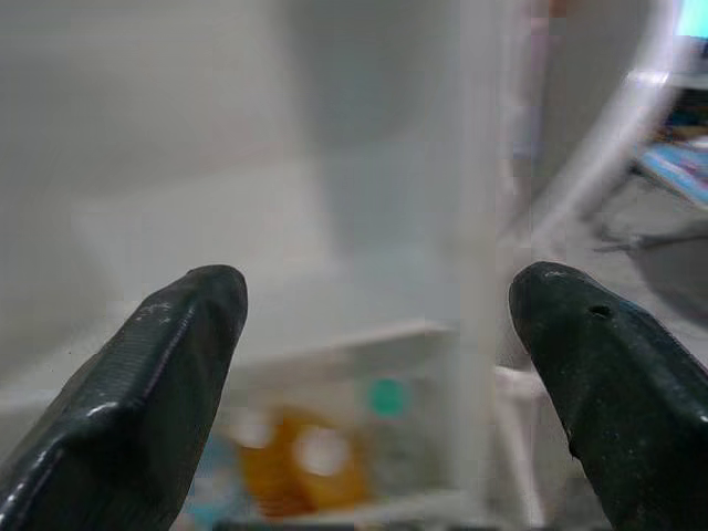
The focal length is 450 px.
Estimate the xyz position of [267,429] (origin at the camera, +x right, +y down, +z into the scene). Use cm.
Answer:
(-8.2, 15.2, 41.8)

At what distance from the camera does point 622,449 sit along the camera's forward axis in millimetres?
67

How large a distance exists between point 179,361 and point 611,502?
0.231 feet

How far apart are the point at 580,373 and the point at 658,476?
19 mm

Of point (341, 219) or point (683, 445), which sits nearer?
point (683, 445)

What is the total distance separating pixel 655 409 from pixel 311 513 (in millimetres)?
450

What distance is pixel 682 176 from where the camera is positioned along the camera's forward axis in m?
0.881

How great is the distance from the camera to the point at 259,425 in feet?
1.366

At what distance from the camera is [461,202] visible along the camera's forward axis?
278 millimetres

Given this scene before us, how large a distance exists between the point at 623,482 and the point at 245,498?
0.435m

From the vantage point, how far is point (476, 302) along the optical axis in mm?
302

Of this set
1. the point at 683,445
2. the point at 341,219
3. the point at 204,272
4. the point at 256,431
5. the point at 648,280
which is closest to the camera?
the point at 683,445

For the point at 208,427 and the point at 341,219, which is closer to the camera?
the point at 208,427

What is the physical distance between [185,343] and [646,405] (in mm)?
67

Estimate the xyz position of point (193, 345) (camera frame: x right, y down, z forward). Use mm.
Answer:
(-25, 12, 70)

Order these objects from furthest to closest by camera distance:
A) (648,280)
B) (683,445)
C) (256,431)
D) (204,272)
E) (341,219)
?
(648,280) > (256,431) > (341,219) > (204,272) > (683,445)

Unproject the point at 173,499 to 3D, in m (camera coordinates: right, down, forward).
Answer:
(-0.028, 0.036, 0.069)

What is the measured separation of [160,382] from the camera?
62 mm

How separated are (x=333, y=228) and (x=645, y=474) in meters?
0.273

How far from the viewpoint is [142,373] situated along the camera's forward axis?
0.061 m

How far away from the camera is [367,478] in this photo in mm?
436

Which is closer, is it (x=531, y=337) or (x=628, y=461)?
(x=628, y=461)

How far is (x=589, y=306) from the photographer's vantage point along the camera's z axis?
78 mm
